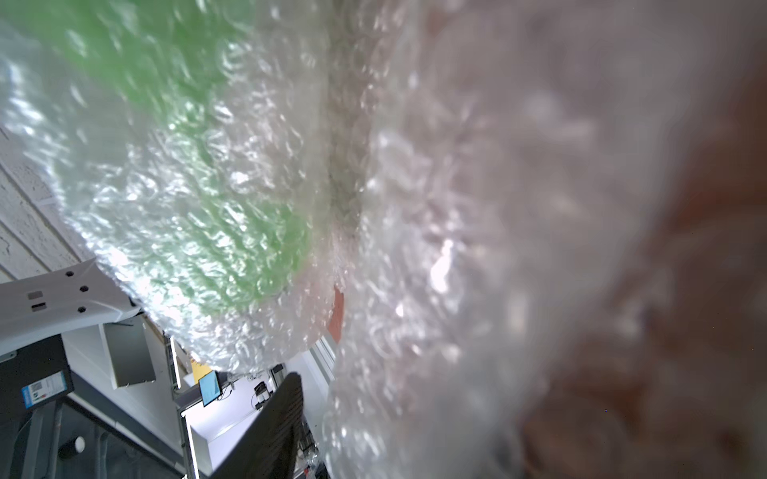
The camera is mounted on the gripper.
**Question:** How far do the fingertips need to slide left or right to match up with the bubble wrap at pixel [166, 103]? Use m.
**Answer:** Left by 0.055 meters

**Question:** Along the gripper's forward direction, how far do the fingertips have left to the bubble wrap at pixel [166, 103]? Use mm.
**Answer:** 9 millimeters

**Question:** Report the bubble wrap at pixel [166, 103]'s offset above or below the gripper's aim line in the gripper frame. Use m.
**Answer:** Up by 0.086 meters

